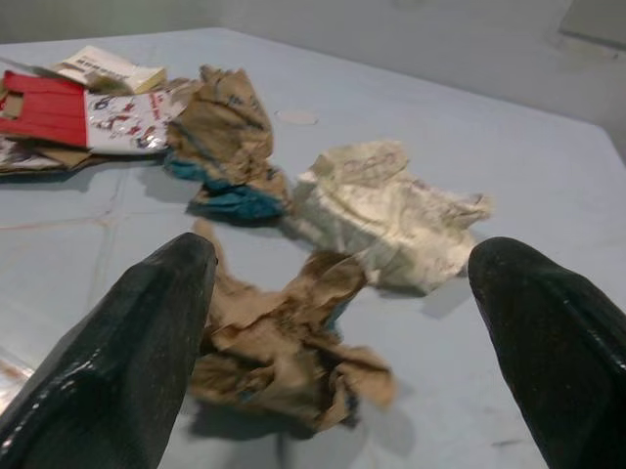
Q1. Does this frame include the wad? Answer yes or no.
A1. Yes.

